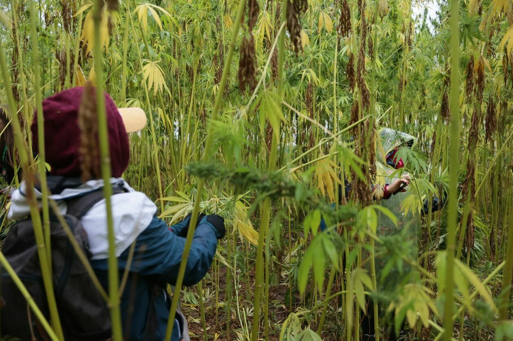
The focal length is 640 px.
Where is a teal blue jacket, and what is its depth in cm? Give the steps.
Pixel: (158, 275)
Endpoints: (123, 334), (203, 218)
Span in the image = √((203 − 123)² + (334 − 218)²) = 141 px
Actual span ≈ 36.1 cm
Distance from the camera = focal length × actual span / span in the image = 640 × 36.1 / 141 = 163.9 cm
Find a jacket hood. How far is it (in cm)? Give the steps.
Pixel: (95, 218)
Endpoints: (13, 193), (149, 223)
Span in the image = √((149 − 13)² + (223 − 193)²) = 139 px
Actual span ≈ 33.4 cm
Distance from the camera = focal length × actual span / span in the image = 640 × 33.4 / 139 = 153.8 cm
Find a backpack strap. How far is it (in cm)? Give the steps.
Pixel: (89, 201)
Endpoints: (66, 212), (122, 185)
Span in the image = √((122 − 66)² + (212 − 185)²) = 62 px
Actual span ≈ 15.3 cm
Distance from the camera = focal length × actual span / span in the image = 640 × 15.3 / 62 = 157.9 cm
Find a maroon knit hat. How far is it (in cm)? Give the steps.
Pixel: (71, 133)
Endpoints: (34, 117), (128, 154)
Span in the image = √((128 − 34)² + (154 − 117)²) = 101 px
Actual span ≈ 25.1 cm
Distance from the camera = focal length × actual span / span in the image = 640 × 25.1 / 101 = 159.0 cm
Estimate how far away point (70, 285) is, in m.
1.529
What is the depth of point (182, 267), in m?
1.614
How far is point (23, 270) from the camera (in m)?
1.523
